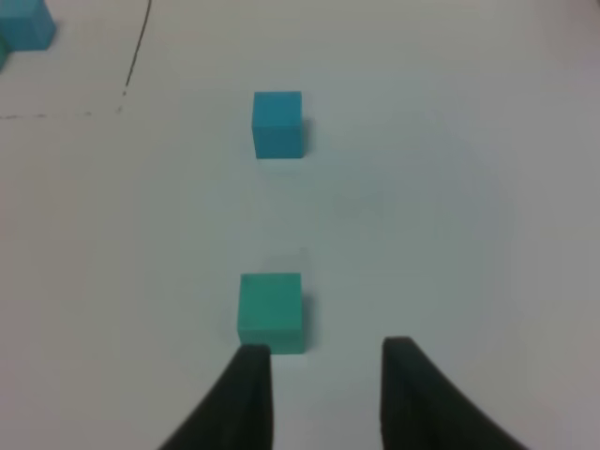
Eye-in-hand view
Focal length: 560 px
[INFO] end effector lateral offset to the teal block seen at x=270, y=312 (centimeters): 2.1 to the left
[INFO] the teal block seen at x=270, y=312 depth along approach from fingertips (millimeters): 207
